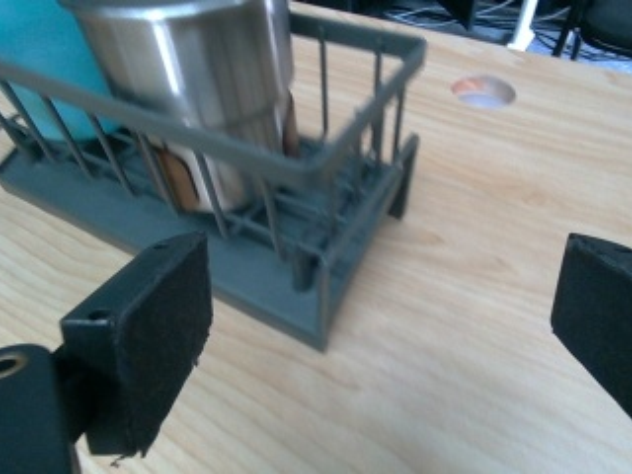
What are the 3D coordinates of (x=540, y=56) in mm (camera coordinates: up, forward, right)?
(159, 365, 197)

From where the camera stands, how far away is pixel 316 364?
0.617ft

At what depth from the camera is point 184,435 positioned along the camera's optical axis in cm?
17.2

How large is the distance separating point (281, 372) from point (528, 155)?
0.693 feet

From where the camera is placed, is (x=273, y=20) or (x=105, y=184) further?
(x=105, y=184)

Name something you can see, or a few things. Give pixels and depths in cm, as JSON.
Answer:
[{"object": "teal cup", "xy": [8, 40], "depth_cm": 18.1}, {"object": "steel cup", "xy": [188, 68], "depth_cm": 13.6}]

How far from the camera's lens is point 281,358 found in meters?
0.19

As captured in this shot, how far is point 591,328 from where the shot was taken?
0.252 feet

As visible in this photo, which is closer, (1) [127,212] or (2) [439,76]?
(1) [127,212]

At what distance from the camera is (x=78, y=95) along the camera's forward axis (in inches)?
5.96

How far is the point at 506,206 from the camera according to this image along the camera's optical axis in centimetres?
24.6

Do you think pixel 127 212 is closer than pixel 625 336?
No

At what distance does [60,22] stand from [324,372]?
7.24 inches

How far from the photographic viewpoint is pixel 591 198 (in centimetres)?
24.6

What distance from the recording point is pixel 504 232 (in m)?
0.23

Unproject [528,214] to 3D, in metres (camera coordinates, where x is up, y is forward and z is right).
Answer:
(0.013, 0.240, 0.122)

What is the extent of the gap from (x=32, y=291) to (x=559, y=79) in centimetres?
39.2

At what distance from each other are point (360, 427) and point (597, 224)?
175 mm
